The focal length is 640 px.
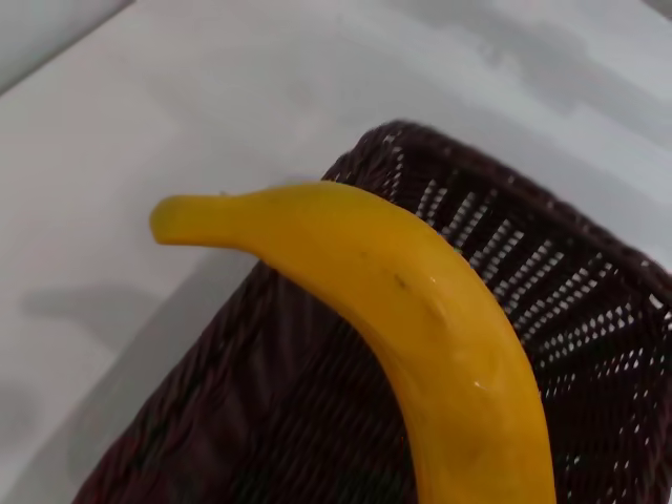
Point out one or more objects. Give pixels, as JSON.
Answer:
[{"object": "banana", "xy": [420, 314]}]

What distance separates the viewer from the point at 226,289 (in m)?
0.338
